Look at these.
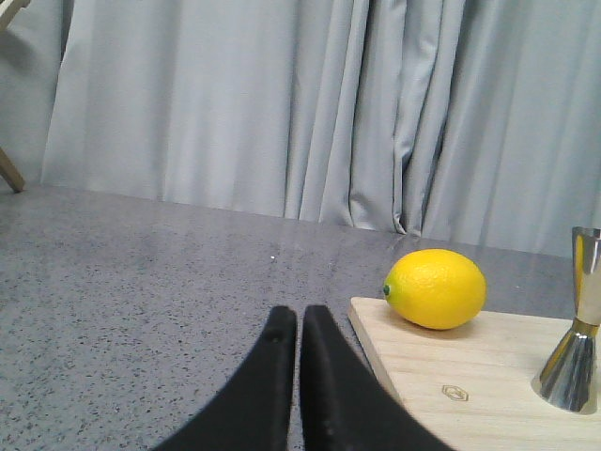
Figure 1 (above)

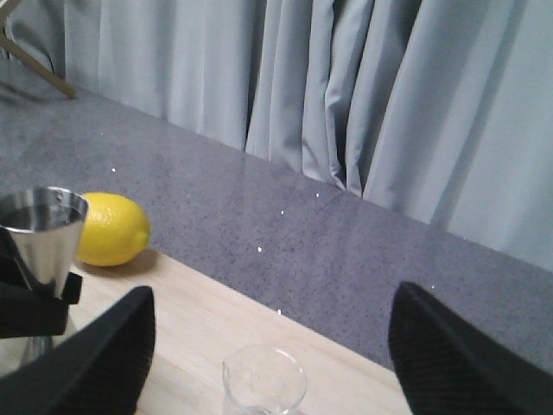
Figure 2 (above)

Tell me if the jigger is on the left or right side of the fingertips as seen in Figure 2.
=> Left.
